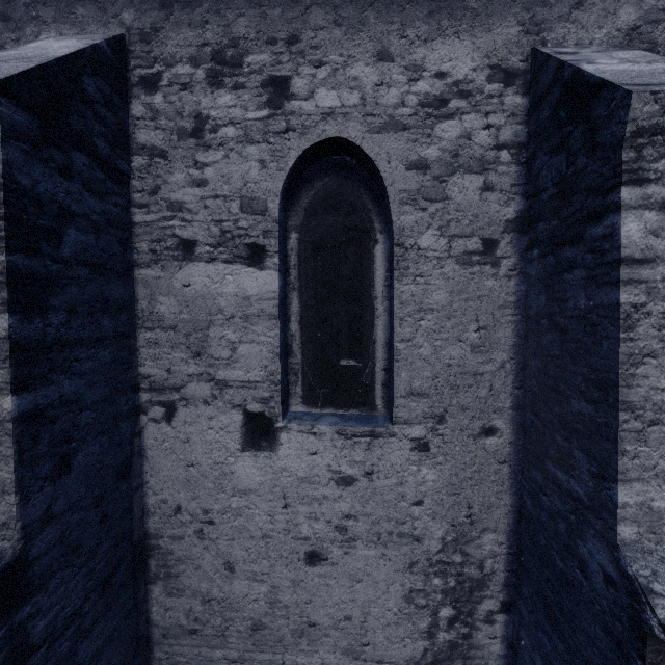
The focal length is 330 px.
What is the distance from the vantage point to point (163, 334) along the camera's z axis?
127 inches

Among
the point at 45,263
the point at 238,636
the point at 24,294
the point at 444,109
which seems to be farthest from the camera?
the point at 238,636

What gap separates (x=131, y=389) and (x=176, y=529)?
1.51m

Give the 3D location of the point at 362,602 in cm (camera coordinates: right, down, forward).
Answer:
(30, 269, 332)

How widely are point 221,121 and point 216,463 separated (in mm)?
3259

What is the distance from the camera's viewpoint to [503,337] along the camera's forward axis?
3049 millimetres

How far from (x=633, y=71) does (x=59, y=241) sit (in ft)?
13.2

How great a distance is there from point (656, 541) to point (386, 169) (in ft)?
10.6

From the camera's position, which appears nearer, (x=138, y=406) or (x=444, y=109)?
(x=444, y=109)

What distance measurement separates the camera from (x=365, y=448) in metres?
3.20

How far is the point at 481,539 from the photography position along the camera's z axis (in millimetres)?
3199

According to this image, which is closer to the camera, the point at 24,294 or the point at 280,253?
the point at 24,294

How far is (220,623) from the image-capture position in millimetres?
3426

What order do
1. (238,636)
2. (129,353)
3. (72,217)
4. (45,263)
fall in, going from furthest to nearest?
(238,636), (129,353), (72,217), (45,263)

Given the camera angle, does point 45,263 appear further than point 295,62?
No

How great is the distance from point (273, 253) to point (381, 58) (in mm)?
1948

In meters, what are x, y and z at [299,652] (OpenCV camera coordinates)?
(-0.33, 3.26, 3.40)

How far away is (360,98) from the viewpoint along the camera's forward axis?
2.97m

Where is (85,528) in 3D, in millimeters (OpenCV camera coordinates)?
(-1957, 1553, 2637)

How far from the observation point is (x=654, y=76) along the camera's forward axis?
201cm

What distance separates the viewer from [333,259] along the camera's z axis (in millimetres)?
3463

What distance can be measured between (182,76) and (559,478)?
4681 mm

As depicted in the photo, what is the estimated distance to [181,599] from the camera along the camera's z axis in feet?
11.3
